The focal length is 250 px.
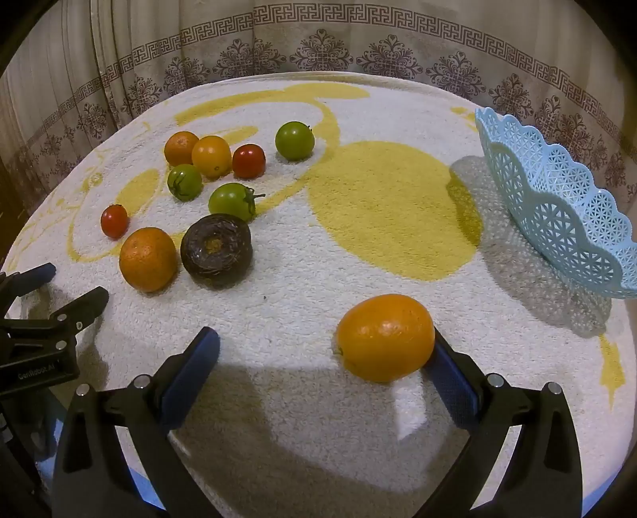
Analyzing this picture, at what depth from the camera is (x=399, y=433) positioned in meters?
0.081

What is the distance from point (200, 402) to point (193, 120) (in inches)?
13.57

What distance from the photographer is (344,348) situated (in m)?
0.092

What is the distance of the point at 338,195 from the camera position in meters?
0.170

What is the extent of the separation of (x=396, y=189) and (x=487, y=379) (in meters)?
0.145

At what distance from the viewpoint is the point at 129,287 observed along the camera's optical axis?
0.127m

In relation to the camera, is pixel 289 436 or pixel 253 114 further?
pixel 253 114

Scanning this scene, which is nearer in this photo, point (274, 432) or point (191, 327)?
point (274, 432)

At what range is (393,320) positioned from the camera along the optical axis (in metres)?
0.086

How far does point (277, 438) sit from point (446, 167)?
0.237m

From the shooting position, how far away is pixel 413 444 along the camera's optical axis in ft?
0.251

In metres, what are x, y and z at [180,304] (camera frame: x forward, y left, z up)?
(0.121, 0.076, -0.025)

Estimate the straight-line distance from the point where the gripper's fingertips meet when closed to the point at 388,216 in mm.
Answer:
85

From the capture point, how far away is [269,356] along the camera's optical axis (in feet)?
0.344

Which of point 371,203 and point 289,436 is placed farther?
point 371,203

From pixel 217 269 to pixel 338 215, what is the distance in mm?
84

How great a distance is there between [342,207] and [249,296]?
0.085m

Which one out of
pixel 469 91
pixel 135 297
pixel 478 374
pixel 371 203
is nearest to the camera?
pixel 478 374

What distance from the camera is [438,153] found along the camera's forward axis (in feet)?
0.672

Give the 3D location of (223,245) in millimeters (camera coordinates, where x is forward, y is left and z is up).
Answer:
(119, 47, 8)

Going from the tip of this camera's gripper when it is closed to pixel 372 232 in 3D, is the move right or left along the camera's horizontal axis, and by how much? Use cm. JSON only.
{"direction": "right", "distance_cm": 3.3}

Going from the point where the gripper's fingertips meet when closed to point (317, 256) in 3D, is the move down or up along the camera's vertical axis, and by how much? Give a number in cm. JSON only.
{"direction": "up", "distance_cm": 3.9}

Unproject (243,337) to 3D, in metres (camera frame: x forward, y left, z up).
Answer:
(0.110, 0.035, -0.037)

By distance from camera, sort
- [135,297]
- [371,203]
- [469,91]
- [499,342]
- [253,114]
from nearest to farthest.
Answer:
[499,342]
[135,297]
[371,203]
[253,114]
[469,91]

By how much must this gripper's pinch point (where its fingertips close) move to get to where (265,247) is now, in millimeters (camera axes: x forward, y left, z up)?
(14, 31, 45)

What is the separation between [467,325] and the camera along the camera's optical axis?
0.106m

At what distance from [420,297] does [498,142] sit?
10.1 centimetres
